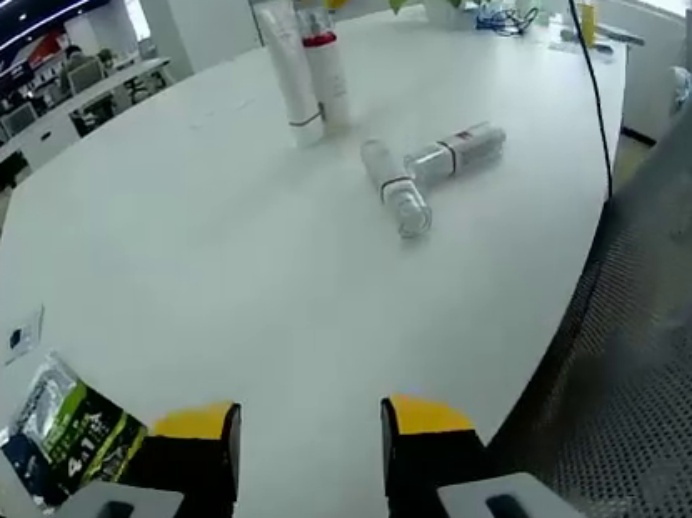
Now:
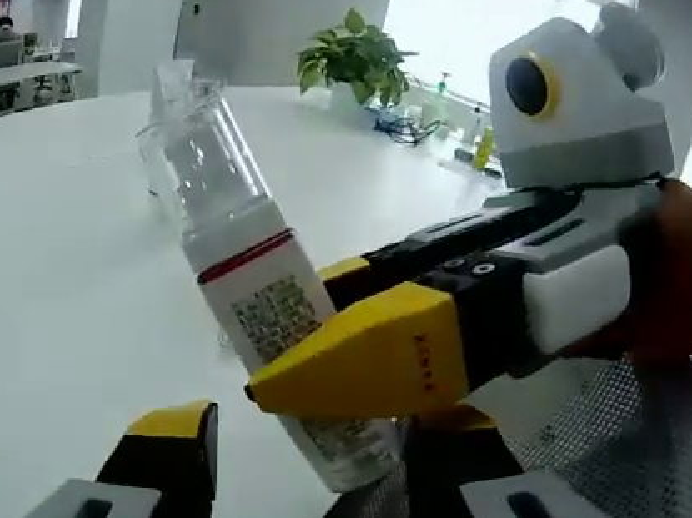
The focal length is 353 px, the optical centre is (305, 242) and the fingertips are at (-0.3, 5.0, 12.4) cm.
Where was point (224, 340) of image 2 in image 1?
[406, 231]
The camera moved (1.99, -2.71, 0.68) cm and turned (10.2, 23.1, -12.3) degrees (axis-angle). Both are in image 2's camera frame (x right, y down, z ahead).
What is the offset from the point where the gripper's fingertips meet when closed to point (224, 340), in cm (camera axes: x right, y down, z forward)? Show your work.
In image 1: (406, 231)
Lens distortion: too large to triangulate
Depth by eye ~ 26.3 cm
Right of the camera ~ -6.3 cm
Down from the camera ~ 7.6 cm
From the fingertips = (right, down, depth) - fingertips = (-6.3, 7.6, 26.3) - (-0.3, 5.0, 12.4) = (-6.0, 2.6, 13.9) cm
Would the fingertips close on that exact spot? no
